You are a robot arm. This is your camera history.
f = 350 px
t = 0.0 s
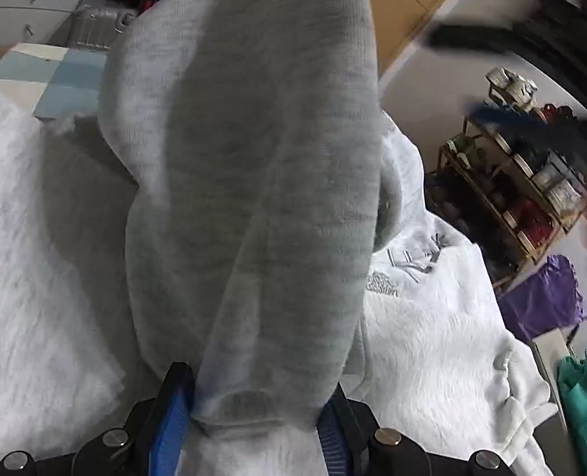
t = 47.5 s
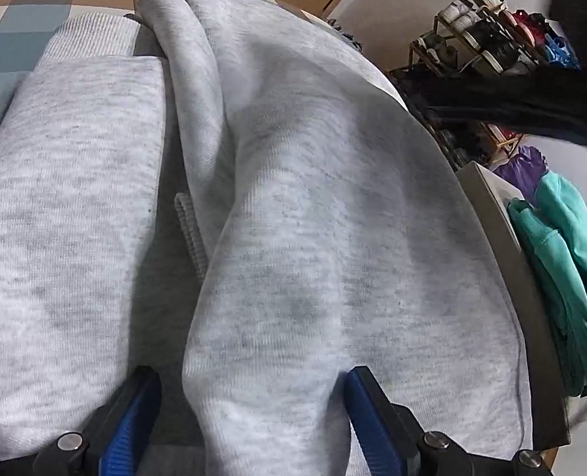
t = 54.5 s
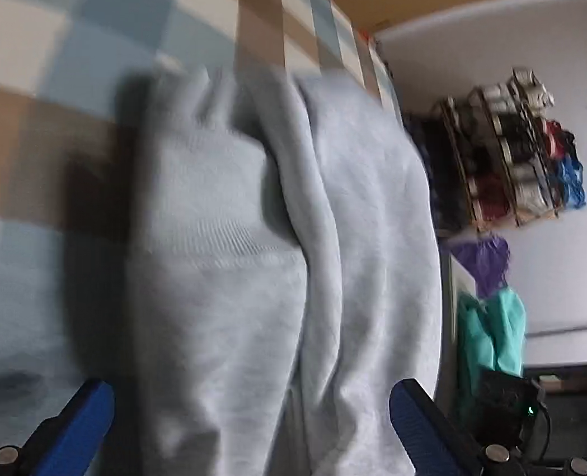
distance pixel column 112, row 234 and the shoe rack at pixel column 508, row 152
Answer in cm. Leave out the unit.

165

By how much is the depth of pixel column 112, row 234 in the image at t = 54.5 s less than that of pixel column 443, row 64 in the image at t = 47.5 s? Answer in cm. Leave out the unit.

117

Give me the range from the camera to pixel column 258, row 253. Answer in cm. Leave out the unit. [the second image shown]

11

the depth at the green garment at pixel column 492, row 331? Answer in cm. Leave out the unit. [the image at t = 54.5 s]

41

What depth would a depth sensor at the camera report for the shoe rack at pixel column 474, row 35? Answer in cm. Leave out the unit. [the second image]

118

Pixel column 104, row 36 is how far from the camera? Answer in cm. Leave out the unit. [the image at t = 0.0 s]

87

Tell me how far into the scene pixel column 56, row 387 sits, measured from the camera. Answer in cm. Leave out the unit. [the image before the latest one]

8

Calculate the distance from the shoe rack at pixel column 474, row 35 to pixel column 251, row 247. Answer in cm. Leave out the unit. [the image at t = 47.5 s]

163

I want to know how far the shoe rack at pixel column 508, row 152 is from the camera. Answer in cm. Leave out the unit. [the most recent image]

133

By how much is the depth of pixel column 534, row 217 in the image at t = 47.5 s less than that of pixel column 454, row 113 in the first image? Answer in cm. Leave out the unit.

122

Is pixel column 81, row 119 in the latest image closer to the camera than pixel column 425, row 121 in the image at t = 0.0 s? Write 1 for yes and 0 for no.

1

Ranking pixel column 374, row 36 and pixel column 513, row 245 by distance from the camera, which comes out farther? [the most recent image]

pixel column 374, row 36

